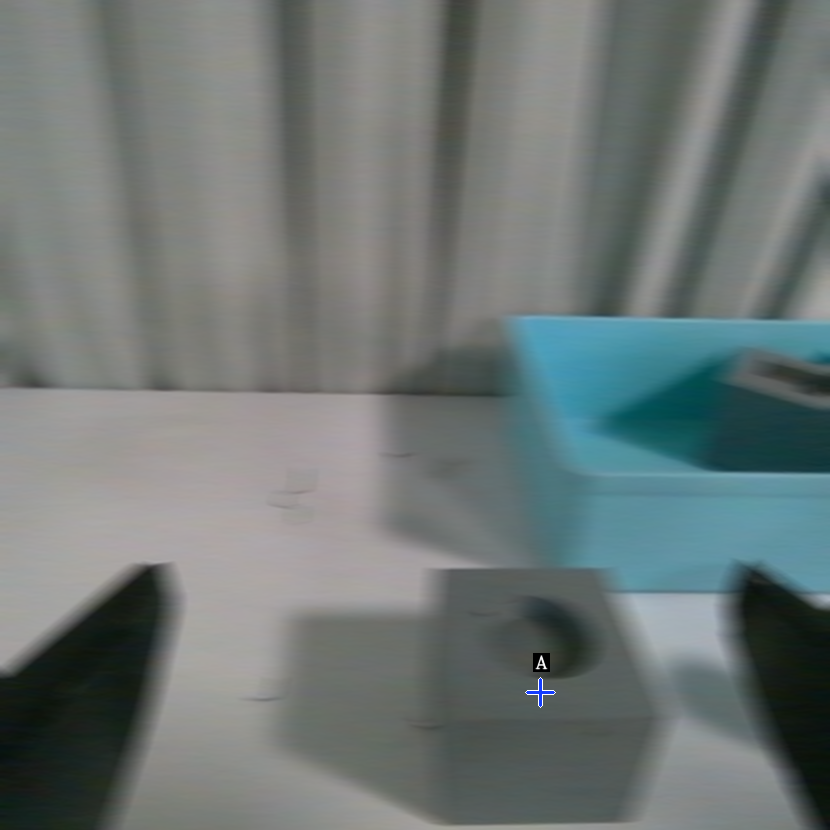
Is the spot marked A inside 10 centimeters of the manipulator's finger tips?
no
